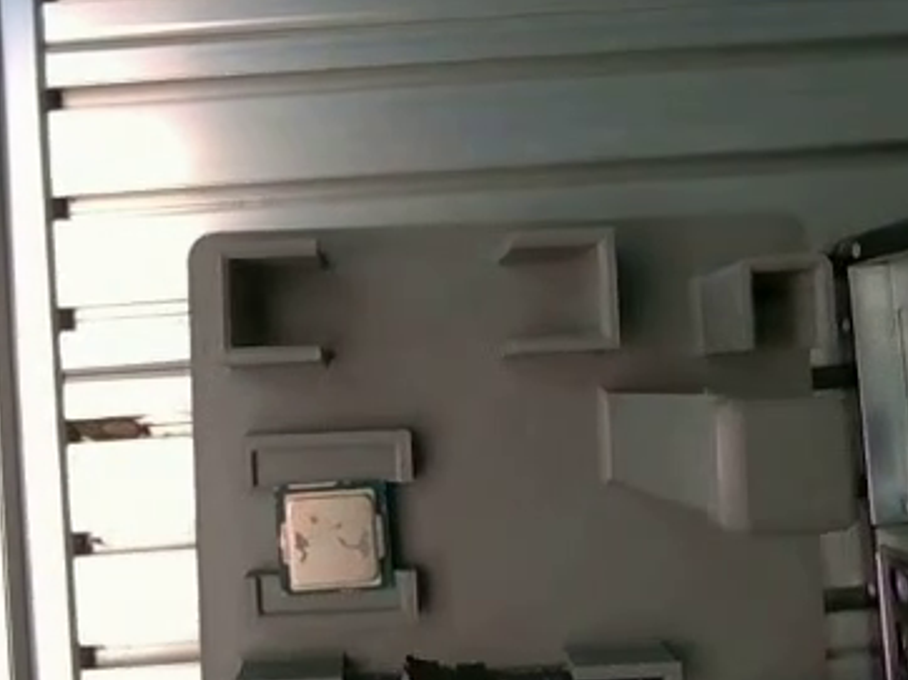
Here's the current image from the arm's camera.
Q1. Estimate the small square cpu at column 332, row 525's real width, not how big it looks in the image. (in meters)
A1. 0.036 m.

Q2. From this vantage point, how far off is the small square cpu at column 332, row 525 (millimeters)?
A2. 331 mm.

